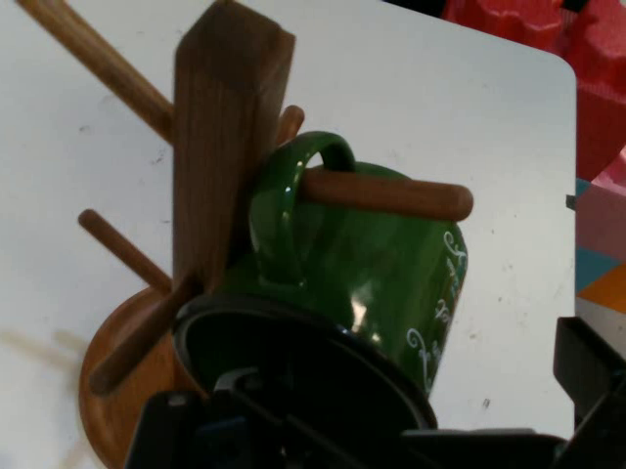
Is point (421, 104) farther from the camera than point (276, 190), or is it the other way around?
(1) point (276, 190) (2) point (421, 104)
(2)

For the log: distance between the green mug at (382, 265) and point (276, 190)?
(1) 4.2 cm (2) 2.6 cm
(1)

what is distance of point (306, 171) to the camera
(1) 79.0 cm (2) 16.9 cm (3) 36.6 cm
(2)

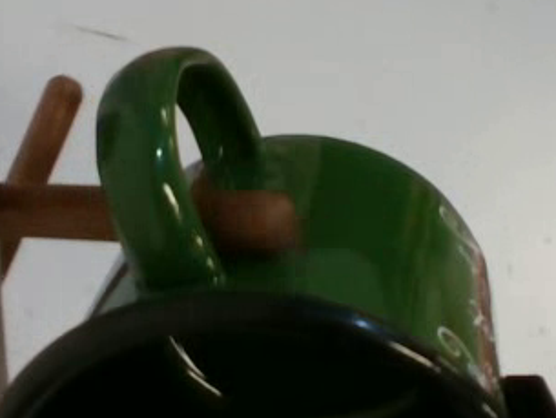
For the log: distance between point (480, 240) and point (411, 2)?
(1) 34.2 cm (2) 15.9 cm
(2)

what is distance of point (535, 176) to the camera
(1) 58.0 cm (2) 37.6 cm
(1)

